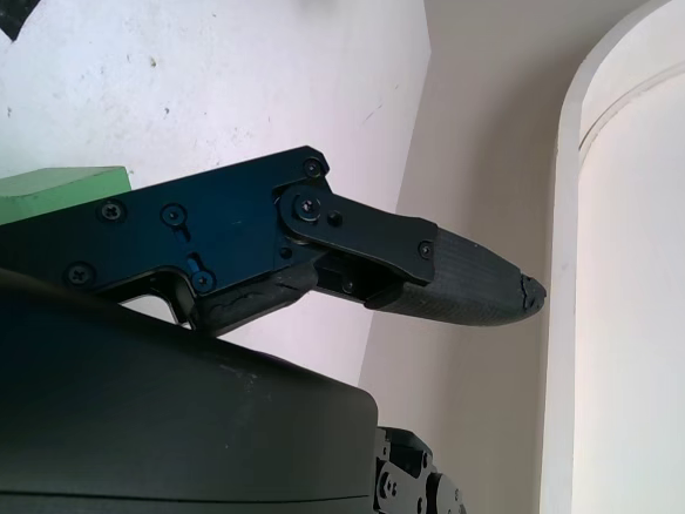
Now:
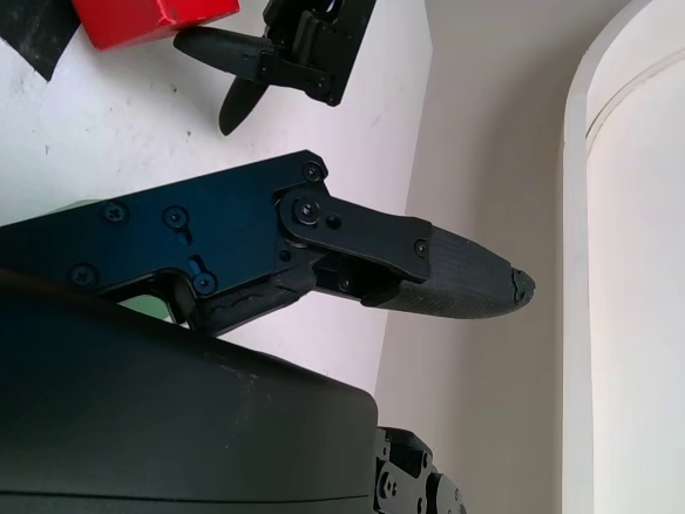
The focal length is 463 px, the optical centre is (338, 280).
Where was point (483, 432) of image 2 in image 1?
[465, 436]
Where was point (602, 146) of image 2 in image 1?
[596, 155]
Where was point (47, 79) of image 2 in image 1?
[12, 38]
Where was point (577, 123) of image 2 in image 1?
[572, 132]
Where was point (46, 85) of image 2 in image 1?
[10, 44]
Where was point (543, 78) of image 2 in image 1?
[541, 85]
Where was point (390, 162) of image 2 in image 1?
[381, 160]
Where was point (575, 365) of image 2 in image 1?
[558, 371]
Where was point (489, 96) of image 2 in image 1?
[486, 101]
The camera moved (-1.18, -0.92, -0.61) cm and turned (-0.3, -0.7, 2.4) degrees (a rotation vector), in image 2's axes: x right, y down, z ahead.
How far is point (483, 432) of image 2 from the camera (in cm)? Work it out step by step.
Same point in image 1: (465, 436)
Lens distortion: small
Corrected for the turn = (465, 436) rotated by (0.3, 0.7, -2.4) degrees = (477, 428)
Disparity in x = 477 - 483 = -6 px, too small to triangulate
Depth by eye ≈ 78.7 cm
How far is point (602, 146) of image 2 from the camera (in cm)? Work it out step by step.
Same point in image 1: (596, 155)
Lens distortion: small
Corrected for the turn = (596, 155) rotated by (0.3, 0.7, -2.4) degrees = (598, 141)
Disparity in y = 141 - 146 = -5 px, too small to triangulate
Depth by eye ≈ 105.6 cm
